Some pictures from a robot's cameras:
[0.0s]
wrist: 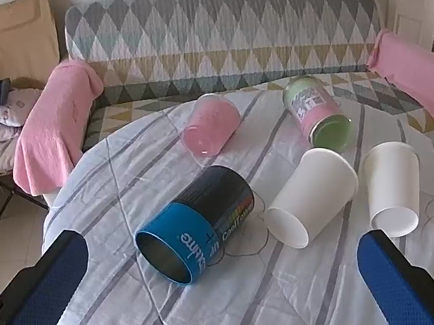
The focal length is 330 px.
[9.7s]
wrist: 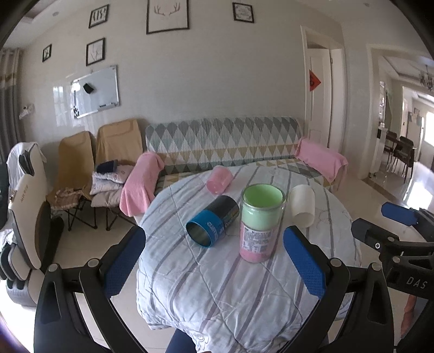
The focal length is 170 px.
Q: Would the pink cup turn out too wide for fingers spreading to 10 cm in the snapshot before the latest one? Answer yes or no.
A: no
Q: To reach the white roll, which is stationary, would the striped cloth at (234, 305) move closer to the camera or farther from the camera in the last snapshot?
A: farther
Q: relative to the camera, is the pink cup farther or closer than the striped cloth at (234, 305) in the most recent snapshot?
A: farther
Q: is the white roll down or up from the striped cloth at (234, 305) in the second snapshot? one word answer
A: up
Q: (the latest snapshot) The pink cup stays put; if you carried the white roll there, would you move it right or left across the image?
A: left
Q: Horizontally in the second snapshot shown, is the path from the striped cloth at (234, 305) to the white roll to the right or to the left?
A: right
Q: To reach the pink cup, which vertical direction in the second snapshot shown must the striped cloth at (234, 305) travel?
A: up
